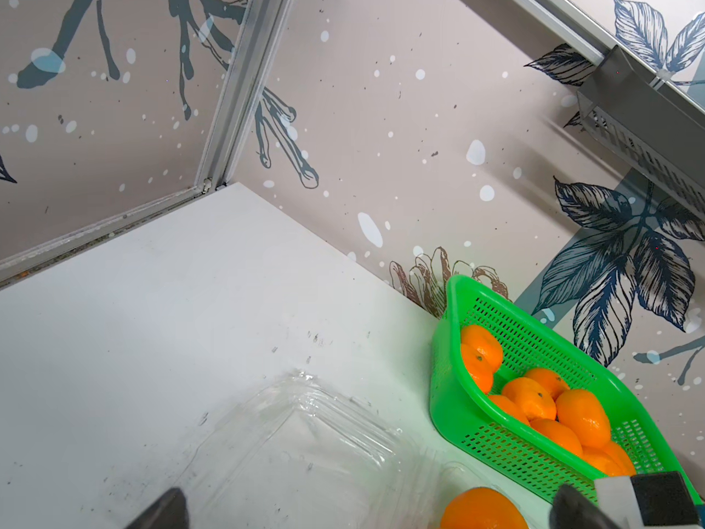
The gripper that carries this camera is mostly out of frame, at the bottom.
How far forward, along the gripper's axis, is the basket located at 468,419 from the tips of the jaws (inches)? 9.4
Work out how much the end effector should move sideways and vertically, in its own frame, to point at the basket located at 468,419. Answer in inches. 4.4 right and 8.3 down
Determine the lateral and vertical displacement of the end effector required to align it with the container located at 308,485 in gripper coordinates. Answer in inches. 1.9 left and 7.5 down
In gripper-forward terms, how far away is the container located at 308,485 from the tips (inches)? 5.8
